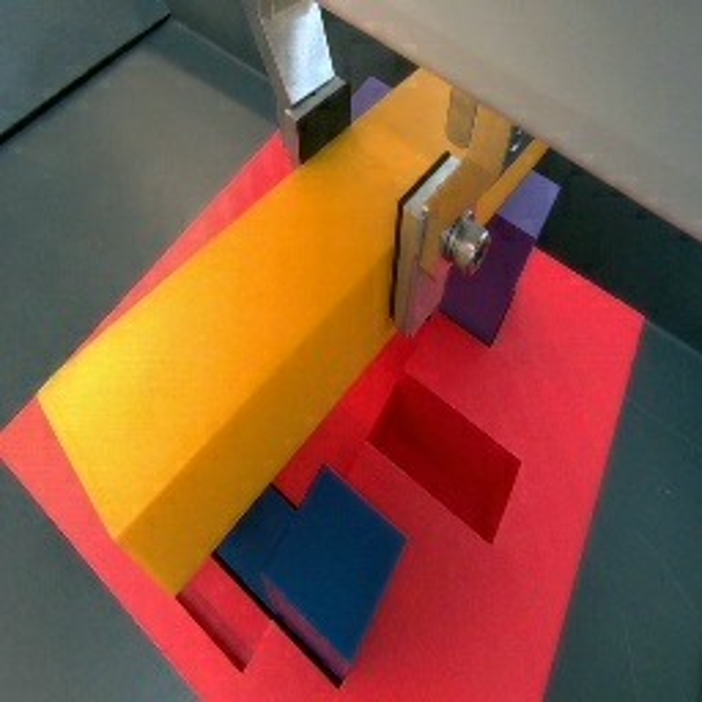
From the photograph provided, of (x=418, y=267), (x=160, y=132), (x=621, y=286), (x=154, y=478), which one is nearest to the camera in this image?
(x=154, y=478)

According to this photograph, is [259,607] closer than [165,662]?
Yes

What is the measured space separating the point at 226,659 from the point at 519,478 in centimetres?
13.3

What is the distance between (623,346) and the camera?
0.219 meters

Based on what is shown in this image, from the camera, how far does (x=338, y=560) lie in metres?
0.120

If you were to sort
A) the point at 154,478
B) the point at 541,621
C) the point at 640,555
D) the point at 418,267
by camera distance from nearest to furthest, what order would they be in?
the point at 154,478, the point at 418,267, the point at 541,621, the point at 640,555

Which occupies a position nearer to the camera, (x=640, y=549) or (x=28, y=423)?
(x=28, y=423)

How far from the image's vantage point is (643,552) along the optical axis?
9.18 inches

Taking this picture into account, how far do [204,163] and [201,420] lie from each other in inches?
11.50

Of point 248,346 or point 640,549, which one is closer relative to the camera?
point 248,346

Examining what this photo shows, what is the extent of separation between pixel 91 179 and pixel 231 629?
28.5cm

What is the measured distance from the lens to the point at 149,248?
0.304m

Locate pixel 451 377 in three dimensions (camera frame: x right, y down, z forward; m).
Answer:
(0.053, 0.010, 0.209)

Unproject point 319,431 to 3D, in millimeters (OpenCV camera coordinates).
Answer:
(-11, 29, 206)

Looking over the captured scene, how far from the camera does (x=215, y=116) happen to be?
0.365 m

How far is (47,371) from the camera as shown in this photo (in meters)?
0.261

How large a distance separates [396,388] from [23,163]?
32.5cm

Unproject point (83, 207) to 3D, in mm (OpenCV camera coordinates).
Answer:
(-194, -81, 317)

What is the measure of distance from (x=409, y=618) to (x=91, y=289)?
256mm

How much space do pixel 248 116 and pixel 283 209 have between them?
11.10 inches

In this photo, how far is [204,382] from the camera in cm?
9.3

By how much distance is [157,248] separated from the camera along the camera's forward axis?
304mm

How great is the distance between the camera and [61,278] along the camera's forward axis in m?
0.290
